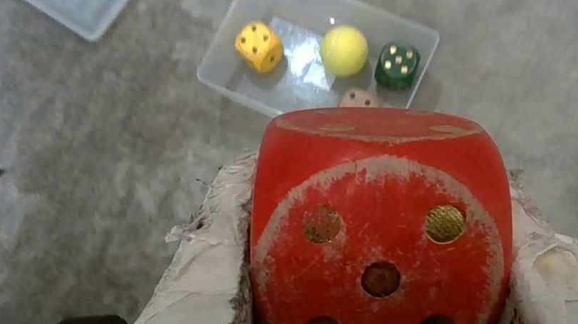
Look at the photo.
The pinkish-brown die has a depth from the camera of 0.588 m.
The ball is approximately 0.061 m in width.
From where the picture was taken, the ball is about 0.590 m away.
